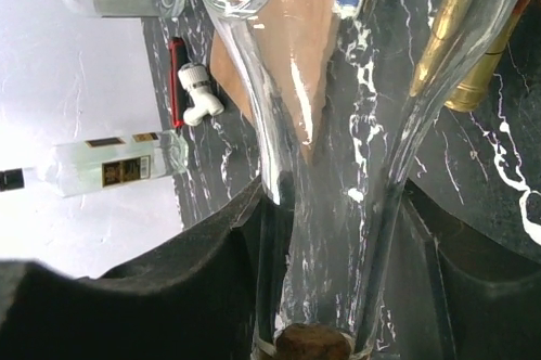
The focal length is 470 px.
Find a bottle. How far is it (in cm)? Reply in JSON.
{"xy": [89, 166], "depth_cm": 69.8}
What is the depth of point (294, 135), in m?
0.105
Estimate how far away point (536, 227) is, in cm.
29.4
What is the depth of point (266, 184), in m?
0.114
